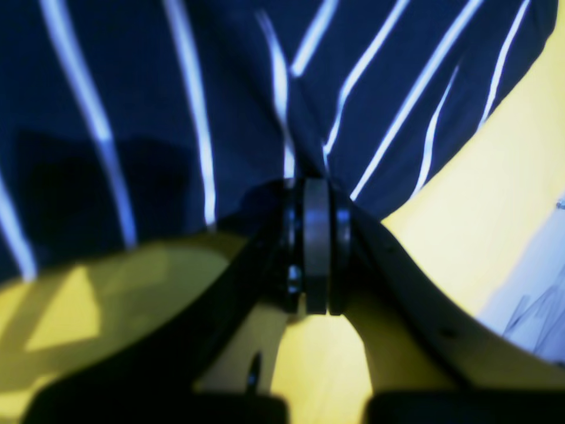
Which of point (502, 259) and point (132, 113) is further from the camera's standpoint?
point (502, 259)

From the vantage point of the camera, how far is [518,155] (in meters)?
0.234

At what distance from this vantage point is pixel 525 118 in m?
0.219

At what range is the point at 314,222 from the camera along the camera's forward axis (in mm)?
93

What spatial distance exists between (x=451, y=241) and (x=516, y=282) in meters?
0.186

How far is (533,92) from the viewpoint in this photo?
212 mm

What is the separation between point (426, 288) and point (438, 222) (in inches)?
6.41

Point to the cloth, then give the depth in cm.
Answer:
[120, 118], 10.5 cm

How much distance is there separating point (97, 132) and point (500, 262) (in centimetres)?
33.6

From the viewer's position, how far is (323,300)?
0.098 metres

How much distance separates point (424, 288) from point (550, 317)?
1.929 ft

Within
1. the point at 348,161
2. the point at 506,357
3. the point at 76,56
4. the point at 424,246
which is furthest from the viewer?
the point at 424,246

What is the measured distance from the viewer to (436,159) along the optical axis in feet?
0.555

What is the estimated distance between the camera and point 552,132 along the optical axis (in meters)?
0.252

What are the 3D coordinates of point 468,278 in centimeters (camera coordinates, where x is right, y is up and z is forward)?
(16.4, -5.8, 26.6)

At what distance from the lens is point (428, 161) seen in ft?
0.546

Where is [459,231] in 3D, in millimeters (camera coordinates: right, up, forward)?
(133, -15, 229)

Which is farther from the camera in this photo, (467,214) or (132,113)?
(467,214)
